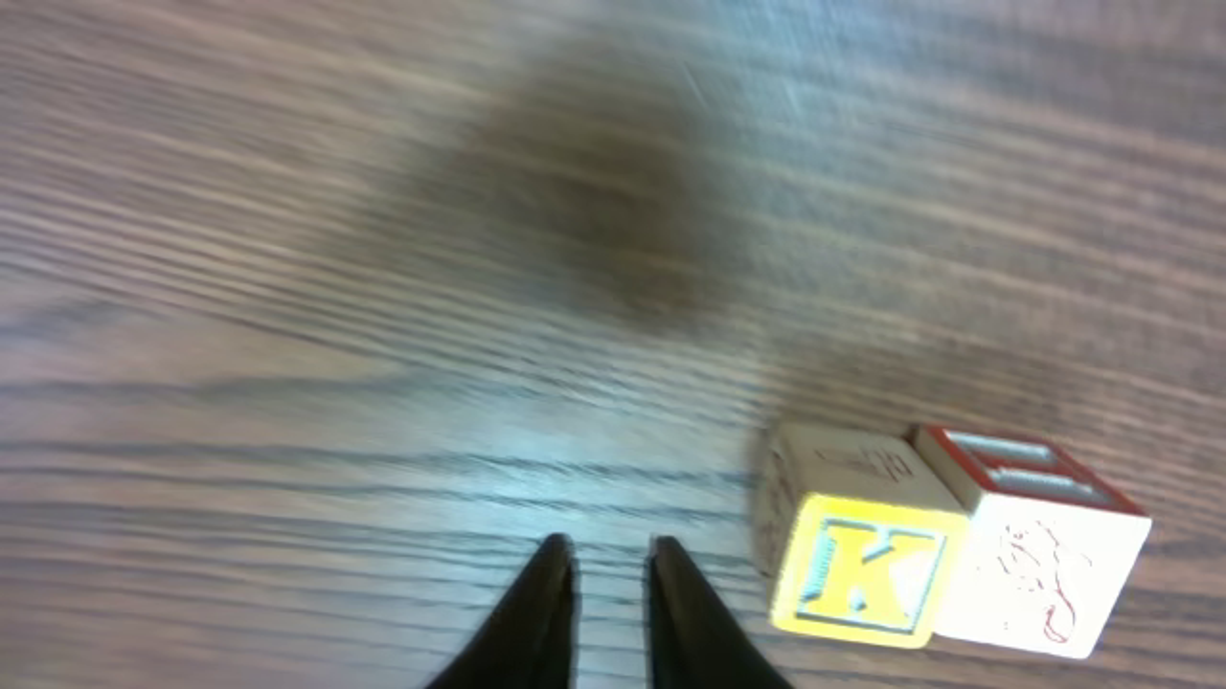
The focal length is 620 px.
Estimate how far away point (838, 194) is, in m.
0.121
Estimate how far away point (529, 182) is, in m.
0.124
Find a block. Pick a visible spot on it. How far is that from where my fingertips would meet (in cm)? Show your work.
Where the fingertips would meet: at (606, 570), depth ≈ 9.5 cm
Block: at (1058, 525), depth ≈ 10.6 cm
Forward = object depth - fingertip depth = 10.6 - 9.5 = 1.1 cm
Right of the fingertips ≈ 7.8 cm
Down from the fingertips ≈ -0.3 cm
Distance = √(forward² + right² + down²) = √(1.1² + 7.8² + (-0.3)²) = 7.9 cm
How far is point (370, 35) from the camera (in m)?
0.118
